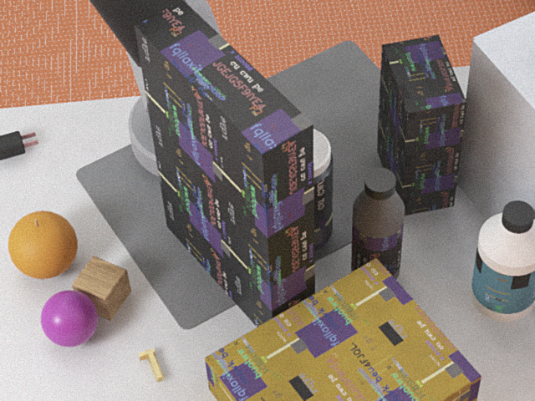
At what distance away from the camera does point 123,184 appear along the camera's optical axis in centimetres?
145.1

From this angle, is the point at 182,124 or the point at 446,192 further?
the point at 446,192

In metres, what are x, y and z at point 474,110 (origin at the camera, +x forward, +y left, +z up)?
(1.322, -0.209, 0.091)

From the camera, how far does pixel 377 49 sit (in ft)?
9.33

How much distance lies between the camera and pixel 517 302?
1.30m

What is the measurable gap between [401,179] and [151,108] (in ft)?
0.93

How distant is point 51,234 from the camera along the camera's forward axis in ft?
4.38

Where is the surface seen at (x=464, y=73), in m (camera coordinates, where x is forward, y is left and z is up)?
(1.539, -0.232, 0.150)

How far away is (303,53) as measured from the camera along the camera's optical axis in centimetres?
284.5

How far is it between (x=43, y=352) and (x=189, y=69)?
1.193 ft

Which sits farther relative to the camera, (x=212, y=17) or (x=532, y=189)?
(x=212, y=17)

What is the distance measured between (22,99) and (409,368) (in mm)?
1737

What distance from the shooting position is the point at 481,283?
1.30 metres

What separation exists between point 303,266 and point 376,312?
0.285 feet

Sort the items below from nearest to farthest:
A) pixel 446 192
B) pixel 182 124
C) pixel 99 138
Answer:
pixel 182 124
pixel 446 192
pixel 99 138

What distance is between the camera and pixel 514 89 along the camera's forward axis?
4.025ft

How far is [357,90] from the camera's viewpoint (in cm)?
152.5
